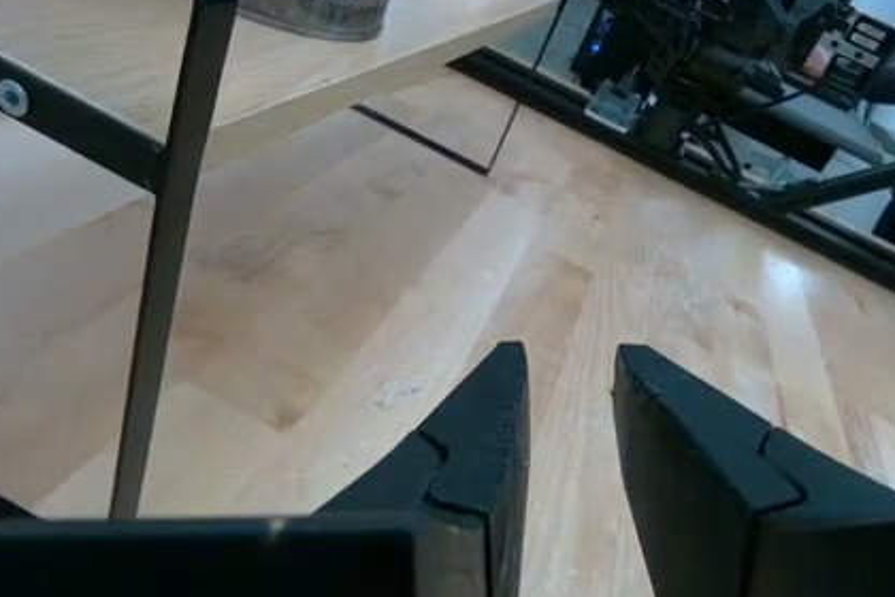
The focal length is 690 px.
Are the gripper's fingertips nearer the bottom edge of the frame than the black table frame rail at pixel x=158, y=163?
Yes.
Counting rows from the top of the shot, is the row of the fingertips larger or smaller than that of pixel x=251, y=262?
The row number is larger for the fingertips.
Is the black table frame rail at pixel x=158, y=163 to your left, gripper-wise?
yes
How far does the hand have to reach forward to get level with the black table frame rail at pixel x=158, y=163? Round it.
Looks like 3 cm.
